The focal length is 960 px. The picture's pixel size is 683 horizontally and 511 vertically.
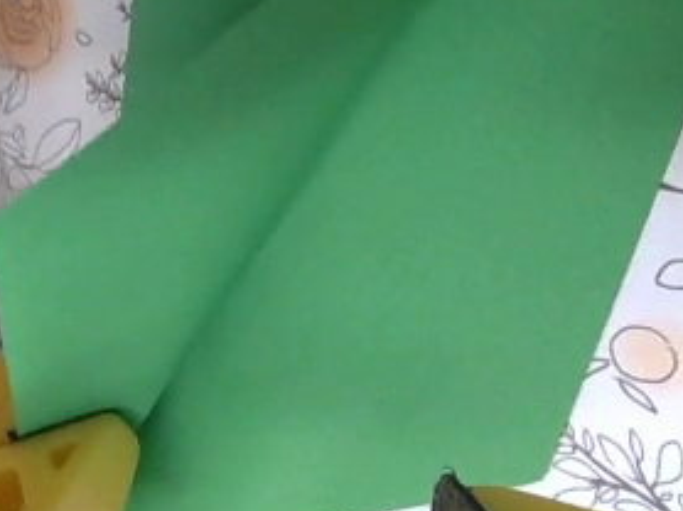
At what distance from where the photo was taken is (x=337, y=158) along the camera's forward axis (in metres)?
0.158

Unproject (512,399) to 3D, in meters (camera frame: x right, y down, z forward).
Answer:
(0.026, 0.022, 0.160)

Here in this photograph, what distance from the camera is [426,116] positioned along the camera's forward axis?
0.148 m

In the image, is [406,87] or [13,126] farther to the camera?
[13,126]

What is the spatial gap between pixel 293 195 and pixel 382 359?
0.032 m

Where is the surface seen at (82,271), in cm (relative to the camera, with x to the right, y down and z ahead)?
(-4.1, 0.3, 15.0)

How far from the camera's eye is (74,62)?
192mm

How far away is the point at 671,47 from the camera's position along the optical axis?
0.426 ft

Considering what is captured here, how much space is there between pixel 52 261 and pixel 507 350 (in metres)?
0.072

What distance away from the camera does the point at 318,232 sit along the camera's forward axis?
0.545ft

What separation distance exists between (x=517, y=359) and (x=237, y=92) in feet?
0.198

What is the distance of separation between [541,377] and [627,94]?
0.151 ft

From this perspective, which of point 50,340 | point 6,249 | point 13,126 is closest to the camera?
point 6,249

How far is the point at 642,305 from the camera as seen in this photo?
145mm

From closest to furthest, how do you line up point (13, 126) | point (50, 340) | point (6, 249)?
point (6, 249) → point (50, 340) → point (13, 126)

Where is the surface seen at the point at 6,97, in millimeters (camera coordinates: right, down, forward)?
(-76, -36, 208)

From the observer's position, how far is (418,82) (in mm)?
146

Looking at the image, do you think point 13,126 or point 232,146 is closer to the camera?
point 232,146

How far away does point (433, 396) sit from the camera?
167 millimetres

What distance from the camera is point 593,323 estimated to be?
14.9cm

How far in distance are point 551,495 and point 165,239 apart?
0.074 meters
